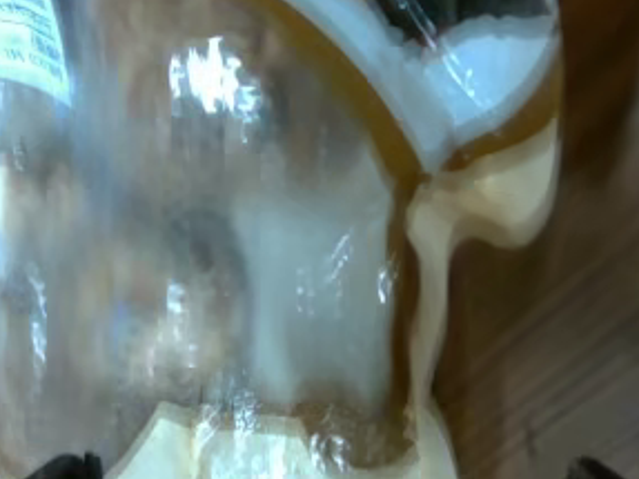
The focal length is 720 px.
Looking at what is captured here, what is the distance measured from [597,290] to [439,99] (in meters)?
0.045

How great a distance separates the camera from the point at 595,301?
4.73 inches

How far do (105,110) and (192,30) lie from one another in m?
0.023

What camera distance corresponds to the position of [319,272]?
115 mm

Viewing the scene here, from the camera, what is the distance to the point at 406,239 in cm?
11.1

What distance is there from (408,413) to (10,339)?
0.082 meters

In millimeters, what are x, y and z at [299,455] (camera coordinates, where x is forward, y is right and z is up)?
(132, -4, -39)

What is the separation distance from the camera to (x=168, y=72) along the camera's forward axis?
0.109m

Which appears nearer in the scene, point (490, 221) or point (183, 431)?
point (490, 221)

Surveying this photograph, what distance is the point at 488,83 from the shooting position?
0.327 ft

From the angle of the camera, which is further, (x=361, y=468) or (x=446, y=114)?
(x=361, y=468)

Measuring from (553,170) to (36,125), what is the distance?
88 millimetres

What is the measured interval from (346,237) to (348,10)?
3.4cm

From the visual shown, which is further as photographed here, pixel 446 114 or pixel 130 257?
pixel 130 257

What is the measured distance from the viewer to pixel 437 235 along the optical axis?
0.368ft

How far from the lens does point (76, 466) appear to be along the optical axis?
90 millimetres

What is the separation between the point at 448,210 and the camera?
0.110m

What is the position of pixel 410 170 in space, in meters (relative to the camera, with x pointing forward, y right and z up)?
(0.106, 0.013, 0.010)

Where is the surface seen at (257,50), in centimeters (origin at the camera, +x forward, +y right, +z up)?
(10.2, -0.9, 2.7)

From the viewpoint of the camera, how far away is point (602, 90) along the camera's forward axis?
10.8 centimetres

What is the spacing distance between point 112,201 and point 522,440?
0.285ft
